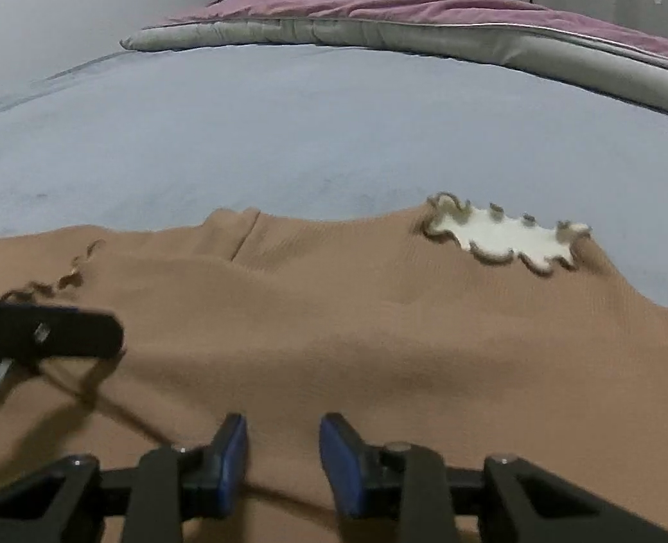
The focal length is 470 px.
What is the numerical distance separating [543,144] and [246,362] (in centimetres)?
37.3

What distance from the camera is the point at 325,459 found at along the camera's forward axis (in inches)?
4.89

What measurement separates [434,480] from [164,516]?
0.048 m

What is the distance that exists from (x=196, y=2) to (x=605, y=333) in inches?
92.42

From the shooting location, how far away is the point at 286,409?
160 millimetres

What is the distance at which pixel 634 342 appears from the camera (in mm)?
186

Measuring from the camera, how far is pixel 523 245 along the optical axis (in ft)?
0.822

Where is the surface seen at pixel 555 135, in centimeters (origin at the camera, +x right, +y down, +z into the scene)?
(23.2, -14.4, 44.4)

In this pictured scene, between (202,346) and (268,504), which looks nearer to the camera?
(268,504)

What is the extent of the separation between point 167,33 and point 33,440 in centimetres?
120.0

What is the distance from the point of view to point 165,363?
0.562ft

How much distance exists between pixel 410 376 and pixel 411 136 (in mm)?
308

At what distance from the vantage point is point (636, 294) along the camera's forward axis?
214 millimetres

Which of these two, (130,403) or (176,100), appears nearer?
(130,403)

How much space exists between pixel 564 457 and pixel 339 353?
91 mm

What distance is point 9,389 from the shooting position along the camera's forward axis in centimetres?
16.6

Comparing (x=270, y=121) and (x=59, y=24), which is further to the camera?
(x=59, y=24)

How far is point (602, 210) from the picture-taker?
308mm

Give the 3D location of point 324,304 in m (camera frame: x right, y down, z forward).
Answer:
(-0.004, 0.014, 0.203)

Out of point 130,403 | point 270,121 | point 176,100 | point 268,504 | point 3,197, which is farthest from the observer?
point 176,100

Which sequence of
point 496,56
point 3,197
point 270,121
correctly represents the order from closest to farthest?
1. point 3,197
2. point 270,121
3. point 496,56

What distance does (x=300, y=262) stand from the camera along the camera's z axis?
24.0 centimetres

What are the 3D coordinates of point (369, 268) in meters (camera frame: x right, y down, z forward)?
(0.018, -0.001, 0.234)
